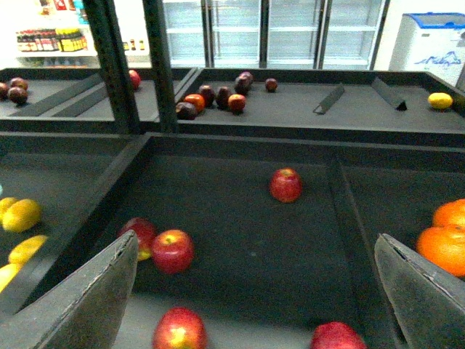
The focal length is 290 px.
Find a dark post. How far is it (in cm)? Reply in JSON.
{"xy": [117, 65], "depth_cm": 84.3}
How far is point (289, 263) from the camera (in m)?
0.597
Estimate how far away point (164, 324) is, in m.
0.420
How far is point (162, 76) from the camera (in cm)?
87.9
